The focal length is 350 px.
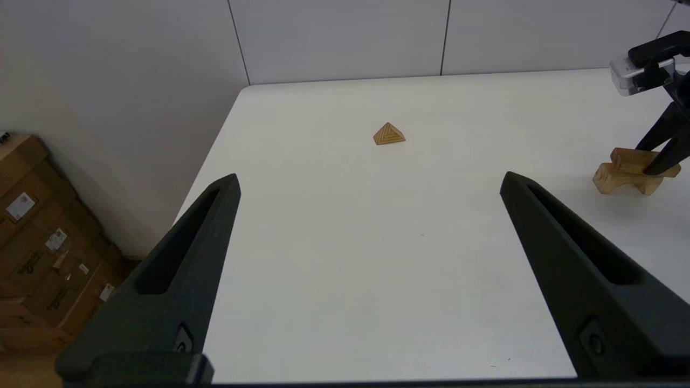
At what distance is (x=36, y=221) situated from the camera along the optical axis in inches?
35.48

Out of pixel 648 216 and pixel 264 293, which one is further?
pixel 648 216

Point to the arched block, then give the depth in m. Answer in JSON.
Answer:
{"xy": [620, 180], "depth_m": 0.424}

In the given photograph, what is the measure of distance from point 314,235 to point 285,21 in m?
0.450

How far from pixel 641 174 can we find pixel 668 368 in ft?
1.509

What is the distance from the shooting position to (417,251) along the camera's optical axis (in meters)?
0.394

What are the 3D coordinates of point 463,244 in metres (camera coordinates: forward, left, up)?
(0.398, -0.130, -0.053)

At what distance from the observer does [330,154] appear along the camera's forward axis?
538 millimetres

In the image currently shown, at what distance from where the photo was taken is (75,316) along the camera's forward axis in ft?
3.403

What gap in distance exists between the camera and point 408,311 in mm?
342

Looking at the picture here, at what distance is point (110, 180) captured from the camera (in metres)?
0.968

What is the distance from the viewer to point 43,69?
0.745 metres

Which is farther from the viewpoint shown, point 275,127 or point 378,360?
point 275,127

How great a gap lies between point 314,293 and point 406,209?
0.160m

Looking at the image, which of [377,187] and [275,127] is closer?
[377,187]

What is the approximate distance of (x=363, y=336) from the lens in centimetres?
32.5

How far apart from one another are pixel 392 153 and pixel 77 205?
1.027m

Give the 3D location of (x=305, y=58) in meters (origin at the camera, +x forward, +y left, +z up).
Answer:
(0.699, 0.089, 0.283)
